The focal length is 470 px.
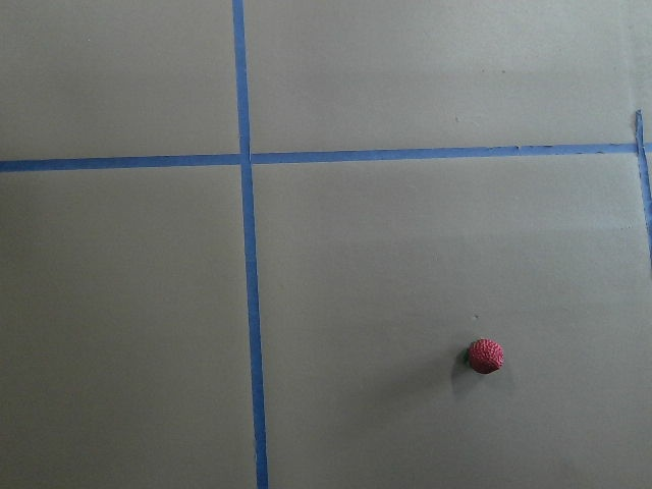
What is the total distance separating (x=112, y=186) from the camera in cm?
41.4

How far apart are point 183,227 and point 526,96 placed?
35.6cm

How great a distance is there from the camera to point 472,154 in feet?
1.511

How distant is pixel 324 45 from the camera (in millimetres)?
452

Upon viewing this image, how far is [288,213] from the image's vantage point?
43.2 centimetres

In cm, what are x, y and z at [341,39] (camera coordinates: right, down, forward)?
(1.5, -20.0, 45.5)

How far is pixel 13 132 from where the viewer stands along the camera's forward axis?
1.339 ft

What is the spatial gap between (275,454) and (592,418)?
11.83 inches

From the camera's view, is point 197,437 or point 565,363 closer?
point 197,437

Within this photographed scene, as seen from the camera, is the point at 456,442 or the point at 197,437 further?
the point at 456,442

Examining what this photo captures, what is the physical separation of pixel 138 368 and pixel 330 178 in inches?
9.32

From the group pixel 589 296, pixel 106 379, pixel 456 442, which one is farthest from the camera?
pixel 589 296

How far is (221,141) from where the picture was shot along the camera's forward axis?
0.430 metres

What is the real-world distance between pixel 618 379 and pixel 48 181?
557 millimetres

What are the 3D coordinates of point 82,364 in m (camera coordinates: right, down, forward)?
(-0.205, 0.098, 0.397)

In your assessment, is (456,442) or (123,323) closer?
(123,323)

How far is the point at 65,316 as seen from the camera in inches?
15.72

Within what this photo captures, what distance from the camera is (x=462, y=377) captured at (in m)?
0.438

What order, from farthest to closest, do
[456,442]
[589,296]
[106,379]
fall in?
[589,296] > [456,442] > [106,379]

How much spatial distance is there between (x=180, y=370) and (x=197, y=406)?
3.4 cm

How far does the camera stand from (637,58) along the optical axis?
495mm

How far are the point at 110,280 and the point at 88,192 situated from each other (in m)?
0.080

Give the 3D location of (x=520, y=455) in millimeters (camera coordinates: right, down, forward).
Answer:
(179, 193, 438)
